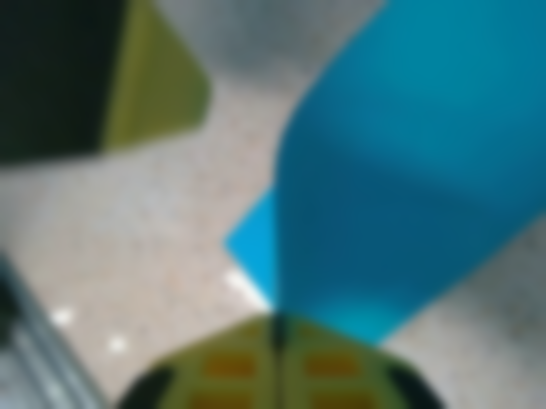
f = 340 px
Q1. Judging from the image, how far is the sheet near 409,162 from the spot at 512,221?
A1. The straight-line distance between the sheet near 409,162 and the spot at 512,221 is 4.6 centimetres.

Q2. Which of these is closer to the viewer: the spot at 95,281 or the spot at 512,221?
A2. Of the spot at 512,221 and the spot at 95,281, the one nearer the lens is the spot at 512,221.

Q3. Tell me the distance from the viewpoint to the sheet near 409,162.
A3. From the lens, the sheet near 409,162 is about 14.8 centimetres away.

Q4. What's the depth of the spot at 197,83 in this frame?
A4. The spot at 197,83 lies at roughly 9.1 centimetres from the camera.

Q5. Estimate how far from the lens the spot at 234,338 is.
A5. In this image, the depth of the spot at 234,338 is roughly 7.4 centimetres.

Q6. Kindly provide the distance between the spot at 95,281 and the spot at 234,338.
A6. The distance separating the spot at 95,281 and the spot at 234,338 is roughly 21.9 centimetres.

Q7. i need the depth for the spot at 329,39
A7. From where the picture was taken, the spot at 329,39 is about 17.3 centimetres away.

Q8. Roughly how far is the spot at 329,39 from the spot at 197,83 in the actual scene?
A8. From the spot at 329,39 to the spot at 197,83 it is 11.0 centimetres.

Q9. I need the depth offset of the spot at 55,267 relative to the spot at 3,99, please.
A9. From the camera, the spot at 55,267 is more distant than the spot at 3,99 by 21.6 centimetres.

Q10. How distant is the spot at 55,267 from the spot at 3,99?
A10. distance from the spot at 3,99 to the spot at 55,267 is roughly 26.4 centimetres

